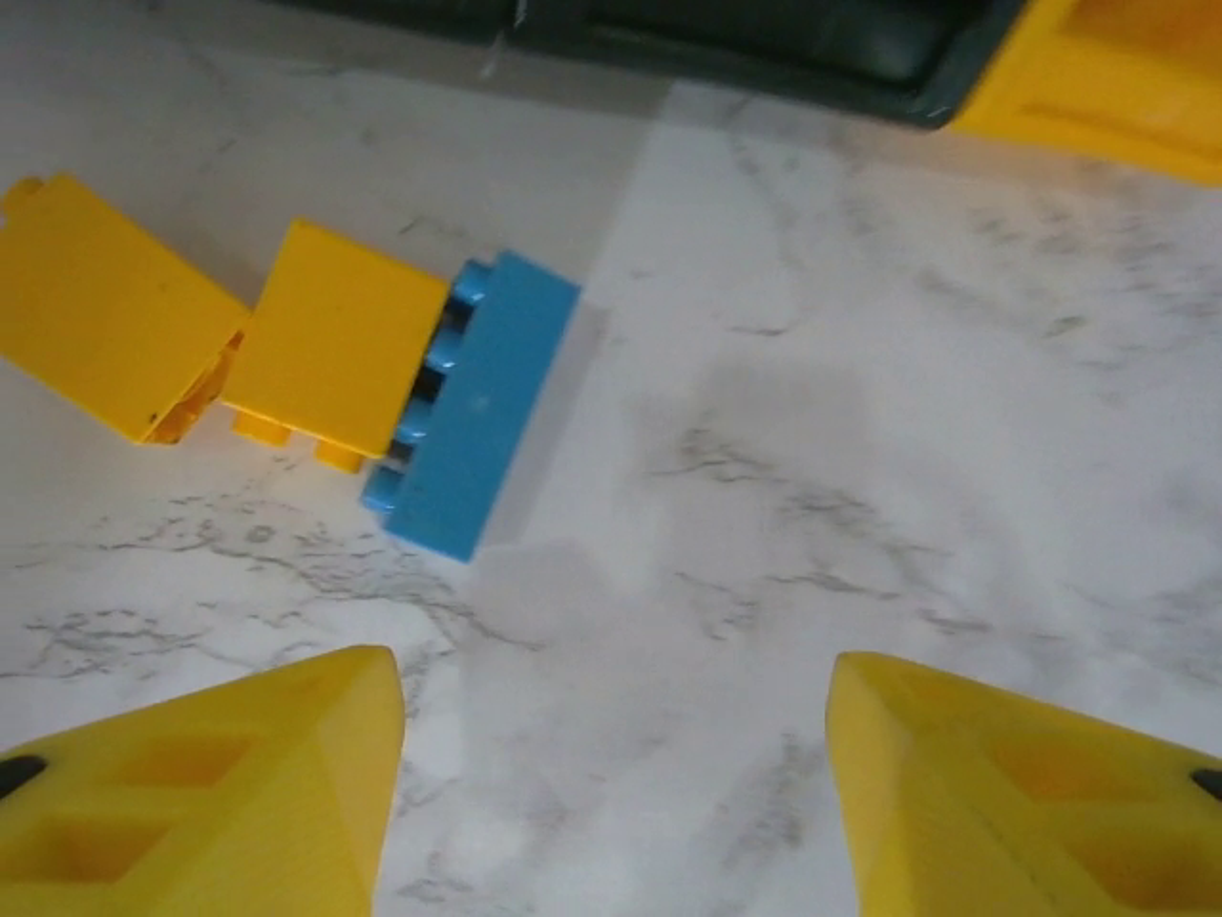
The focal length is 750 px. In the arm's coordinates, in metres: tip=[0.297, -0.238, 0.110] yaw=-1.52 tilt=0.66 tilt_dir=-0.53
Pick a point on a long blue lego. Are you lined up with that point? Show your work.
Long blue lego: pixel (493, 344)
Spot straight below the gripper: (467, 582)
Offset right in the picture ≈ -0.001 m
Offset up in the picture ≈ 0.054 m
Picture right, in the arm's axes = (cos(yaw), sin(yaw)) = (cos(-1.52), sin(-1.52)) = (0.051, -0.999)
Picture up, in the arm's axes = (-sin(yaw), cos(yaw)) = (0.999, 0.051)
Move = offset right · picture right + offset up · picture up = -0.001 · (0.051, -0.999) + 0.054 · (0.999, 0.051) = (0.054, 0.004) m
New position = tip + move = (0.297, -0.238) + (0.054, 0.004) = (0.351, -0.234) m
Distance to move = √(0.054² + 0.004²) = 0.054 m
Lined up (within 0.02 m)? 0.054 ≥ 0.02, so no
